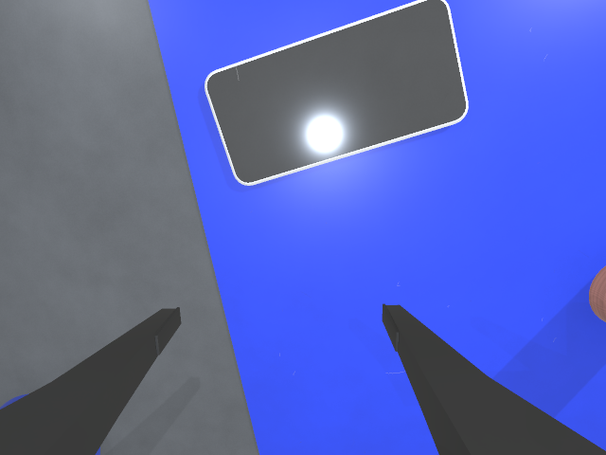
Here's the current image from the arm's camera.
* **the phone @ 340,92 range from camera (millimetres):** 212
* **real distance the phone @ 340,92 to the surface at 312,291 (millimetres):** 130
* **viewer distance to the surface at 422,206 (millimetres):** 232
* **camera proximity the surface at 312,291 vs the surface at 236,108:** surface at 236,108
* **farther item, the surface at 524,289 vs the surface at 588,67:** surface at 524,289
